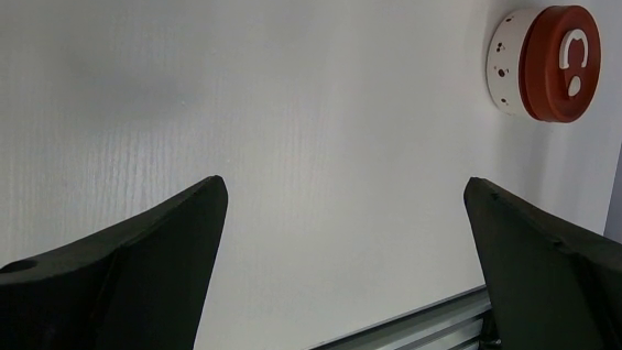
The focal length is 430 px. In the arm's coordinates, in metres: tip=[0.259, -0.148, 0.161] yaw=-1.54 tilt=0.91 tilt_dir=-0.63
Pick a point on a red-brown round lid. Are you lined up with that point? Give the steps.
Red-brown round lid: at (562, 57)
Where the gripper would land if it went straight down: (199, 126)
Error right in the image ≈ 0.319 m
Error up in the image ≈ 0.043 m
Image right, in the arm's axes = (cos(yaw), sin(yaw)) = (cos(-1.54), sin(-1.54)) = (0.031, -1.000)
Image up, in the arm's axes = (-sin(yaw), cos(yaw)) = (1.000, 0.031)
Move = error right × image right + error up × image up = 0.319 × (0.031, -1.000) + 0.043 × (1.000, 0.031) = (0.053, -0.318) m
New position = tip + move = (0.259, -0.148) + (0.053, -0.318) = (0.312, -0.466) m
Distance to move = √(0.053² + (-0.318)²) = 0.322 m
Lined up (within 0.02 m)? 0.322 ≥ 0.02, so no
